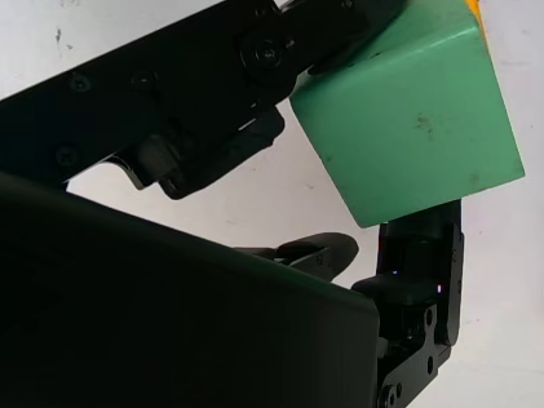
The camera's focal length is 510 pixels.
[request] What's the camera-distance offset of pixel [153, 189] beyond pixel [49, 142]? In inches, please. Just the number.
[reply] 11
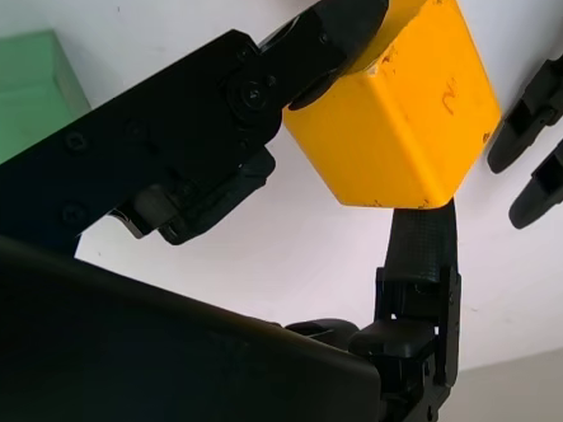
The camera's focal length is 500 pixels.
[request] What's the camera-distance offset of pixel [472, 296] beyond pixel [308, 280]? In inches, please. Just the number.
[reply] 5
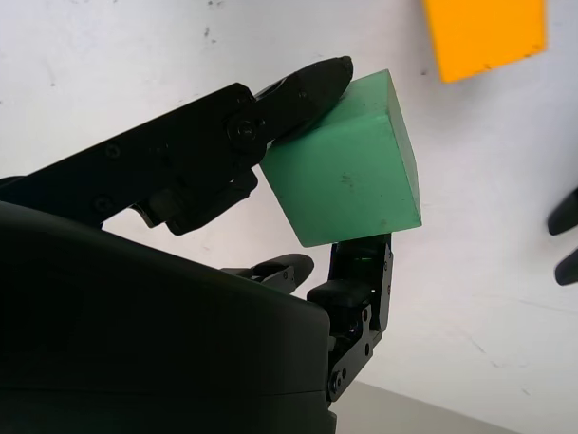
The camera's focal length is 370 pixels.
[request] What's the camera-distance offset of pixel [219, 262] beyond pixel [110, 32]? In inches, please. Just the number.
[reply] 8
